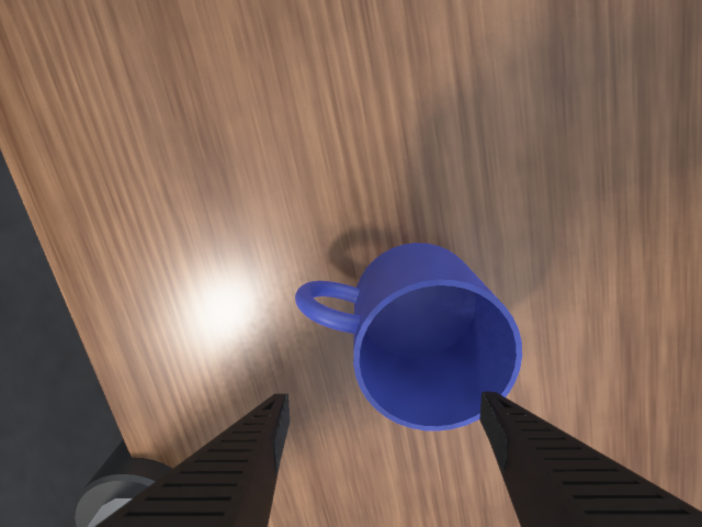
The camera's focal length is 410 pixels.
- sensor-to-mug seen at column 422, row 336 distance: 0.285 meters.
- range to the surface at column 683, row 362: 0.293 meters.
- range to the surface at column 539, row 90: 0.245 meters.
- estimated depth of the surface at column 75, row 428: 0.629 meters.
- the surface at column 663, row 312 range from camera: 0.282 meters.
